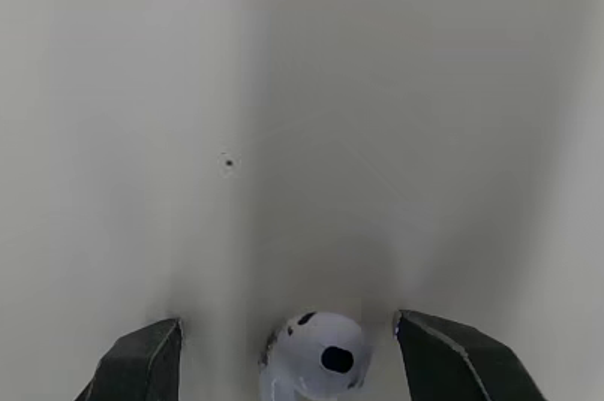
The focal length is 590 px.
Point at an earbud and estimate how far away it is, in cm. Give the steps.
Location: (315, 362)
Edges: (272, 333), (334, 400)
Size in the image = sqrt((334 - 272)^2 + (400 - 333)^2) = 91 px
Real size: about 1.6 cm
Depth = focal length * real size / size in the image = 590 * 1.6 / 91 = 10.4 cm
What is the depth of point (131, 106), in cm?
8.9
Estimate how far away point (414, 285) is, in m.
0.10
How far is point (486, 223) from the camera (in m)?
0.10
